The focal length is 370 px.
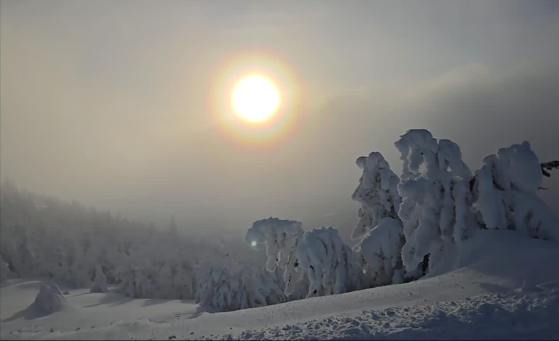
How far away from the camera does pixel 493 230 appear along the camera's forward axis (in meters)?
18.6

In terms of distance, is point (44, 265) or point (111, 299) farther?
point (44, 265)

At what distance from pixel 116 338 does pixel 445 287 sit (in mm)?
11470

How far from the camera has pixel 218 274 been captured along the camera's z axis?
110 ft

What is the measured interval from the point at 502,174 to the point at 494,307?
10.7 m

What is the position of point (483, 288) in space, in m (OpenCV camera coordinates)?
(7.47, 4.29, 13.58)

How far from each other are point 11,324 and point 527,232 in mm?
22871

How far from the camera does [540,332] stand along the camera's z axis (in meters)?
9.85

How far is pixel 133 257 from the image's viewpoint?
6456cm

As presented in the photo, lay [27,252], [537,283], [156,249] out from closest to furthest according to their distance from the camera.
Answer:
[537,283] → [27,252] → [156,249]

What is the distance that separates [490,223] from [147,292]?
1612 inches

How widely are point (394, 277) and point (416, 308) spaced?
462 inches

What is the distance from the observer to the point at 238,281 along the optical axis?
33.1 metres

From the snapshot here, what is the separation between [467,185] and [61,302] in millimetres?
23224

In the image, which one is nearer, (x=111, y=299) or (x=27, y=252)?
(x=111, y=299)

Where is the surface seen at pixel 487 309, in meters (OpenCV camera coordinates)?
(6.34, 4.21, 11.30)

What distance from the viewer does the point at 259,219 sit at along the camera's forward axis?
80.0 ft

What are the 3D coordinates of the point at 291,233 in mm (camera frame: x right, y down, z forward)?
(778, 4118, 24312)

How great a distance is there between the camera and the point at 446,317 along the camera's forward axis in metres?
10.8

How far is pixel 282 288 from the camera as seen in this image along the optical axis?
37.6 m

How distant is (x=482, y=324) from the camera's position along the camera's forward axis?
10.3 m

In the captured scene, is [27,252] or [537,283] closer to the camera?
[537,283]

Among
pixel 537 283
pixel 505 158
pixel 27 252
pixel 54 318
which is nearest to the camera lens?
pixel 537 283
